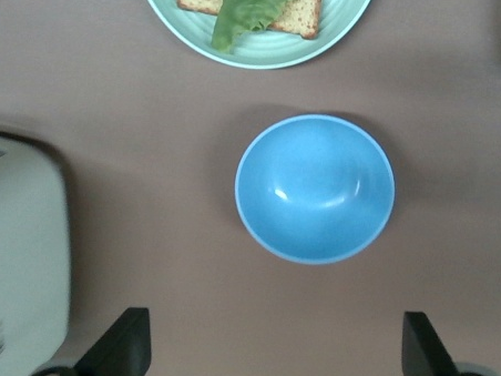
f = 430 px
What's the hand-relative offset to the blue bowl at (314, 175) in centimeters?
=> Should be 2.0 centimetres right, 3.7 centimetres up and 24.7 centimetres forward.
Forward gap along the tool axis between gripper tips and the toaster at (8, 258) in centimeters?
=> I'd say 16.7 centimetres.
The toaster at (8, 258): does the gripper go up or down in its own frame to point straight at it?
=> In the end effector's frame, the vertical direction toward the toaster at (8, 258) is down.
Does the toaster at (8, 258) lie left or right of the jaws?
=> I'd say left.
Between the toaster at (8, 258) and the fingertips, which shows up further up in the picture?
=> In the picture, the toaster at (8, 258) appears further up.
